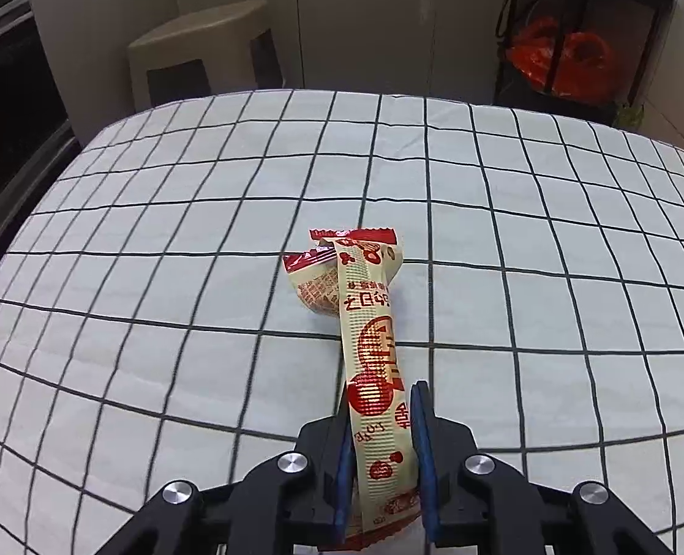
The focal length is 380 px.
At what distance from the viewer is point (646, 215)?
20.2cm

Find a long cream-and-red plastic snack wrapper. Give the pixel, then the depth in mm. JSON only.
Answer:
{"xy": [373, 372], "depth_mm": 90}

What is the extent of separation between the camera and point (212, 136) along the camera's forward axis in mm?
279

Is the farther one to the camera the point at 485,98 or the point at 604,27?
the point at 485,98

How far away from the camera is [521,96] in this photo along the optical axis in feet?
2.10

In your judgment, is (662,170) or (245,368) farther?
(662,170)

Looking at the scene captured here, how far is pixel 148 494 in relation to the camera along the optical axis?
12.2cm

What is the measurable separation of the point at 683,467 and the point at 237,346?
0.22 metres

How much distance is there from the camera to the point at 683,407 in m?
0.12

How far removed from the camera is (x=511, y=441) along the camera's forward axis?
0.13 metres

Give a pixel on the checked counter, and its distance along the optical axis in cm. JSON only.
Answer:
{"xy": [569, 256], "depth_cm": 18.3}

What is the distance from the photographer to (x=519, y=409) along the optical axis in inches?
5.28

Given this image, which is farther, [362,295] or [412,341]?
[412,341]

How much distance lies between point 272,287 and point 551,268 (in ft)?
0.48

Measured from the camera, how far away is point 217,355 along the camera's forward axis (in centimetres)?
16.2

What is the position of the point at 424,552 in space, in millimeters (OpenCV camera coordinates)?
(26, 97, 104)

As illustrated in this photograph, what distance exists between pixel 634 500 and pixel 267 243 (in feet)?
0.72

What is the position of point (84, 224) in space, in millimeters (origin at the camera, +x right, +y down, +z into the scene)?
(-198, -42, 235)
